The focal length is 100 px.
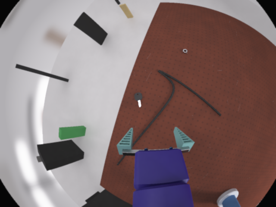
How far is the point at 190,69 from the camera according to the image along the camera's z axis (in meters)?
0.24

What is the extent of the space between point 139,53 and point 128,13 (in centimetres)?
186.5

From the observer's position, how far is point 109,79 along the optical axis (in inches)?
55.74

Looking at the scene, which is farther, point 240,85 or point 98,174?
point 98,174

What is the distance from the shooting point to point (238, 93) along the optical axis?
0.17 meters

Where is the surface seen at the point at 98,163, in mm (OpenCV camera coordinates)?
(-683, 1034, 1376)

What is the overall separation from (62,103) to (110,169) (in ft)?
8.00

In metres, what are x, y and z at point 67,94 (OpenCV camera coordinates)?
(-1.680, -0.209, 1.884)

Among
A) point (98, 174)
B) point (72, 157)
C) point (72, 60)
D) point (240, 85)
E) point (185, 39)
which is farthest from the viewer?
point (72, 60)

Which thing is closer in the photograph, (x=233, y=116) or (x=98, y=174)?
(x=233, y=116)

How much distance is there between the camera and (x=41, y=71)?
1214 millimetres

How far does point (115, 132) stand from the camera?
0.999 feet

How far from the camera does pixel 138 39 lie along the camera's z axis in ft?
4.27

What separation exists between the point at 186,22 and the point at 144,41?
18.8 centimetres

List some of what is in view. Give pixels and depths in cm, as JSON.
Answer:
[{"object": "nut", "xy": [185, 52], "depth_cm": 23.8}, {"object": "key", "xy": [138, 98], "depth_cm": 28.2}]

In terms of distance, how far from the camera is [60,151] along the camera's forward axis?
119.0cm

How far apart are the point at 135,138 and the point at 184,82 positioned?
0.21 metres

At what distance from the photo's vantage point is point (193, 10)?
0.754 ft
